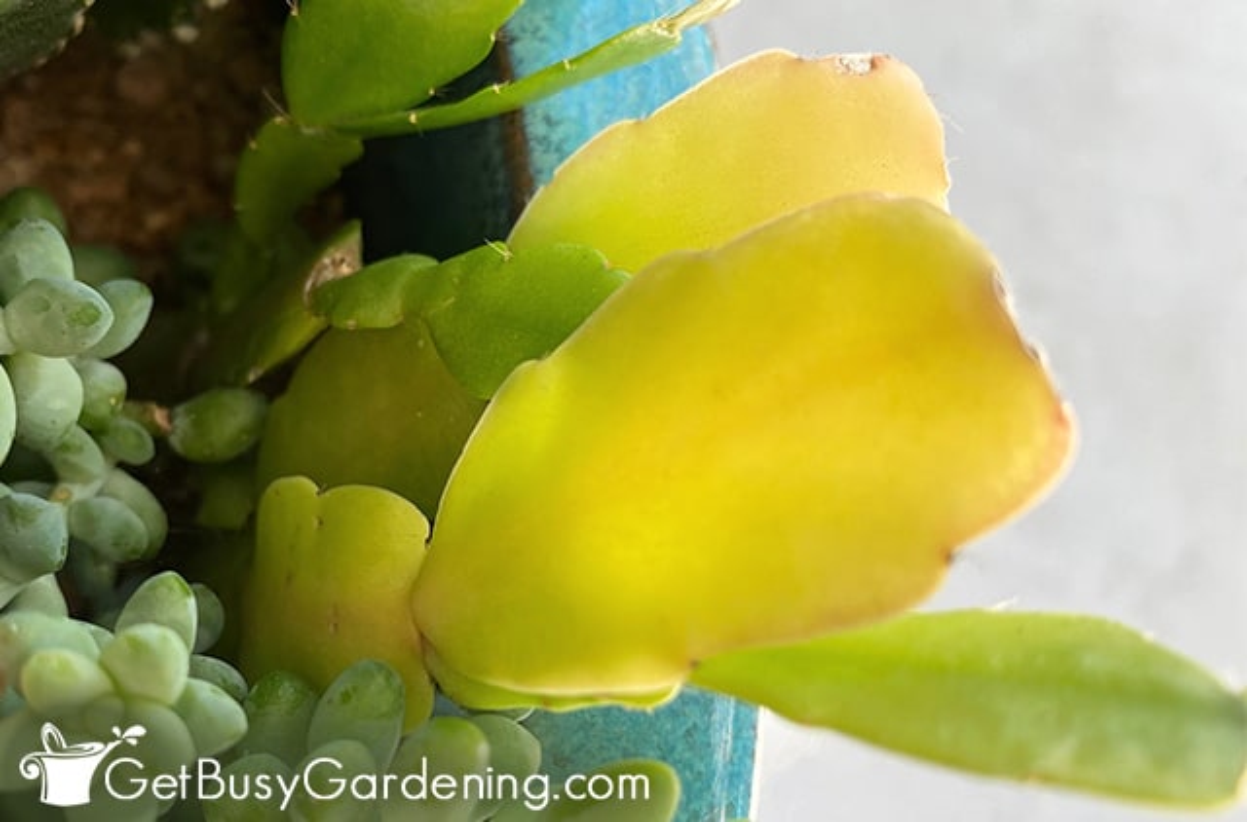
Query: Find the distance between the yellow cactus leaf segment located at (x=741, y=454) and the camera. Answer in mm.
Result: 166
Query: How long is the yellow cactus leaf segment located at (x=741, y=454)? Answer in mm.
Result: 48
Query: Before I do anything, I need to know how wide the yellow cactus leaf segment located at (x=741, y=454) is. Answer in mm.
Result: 29
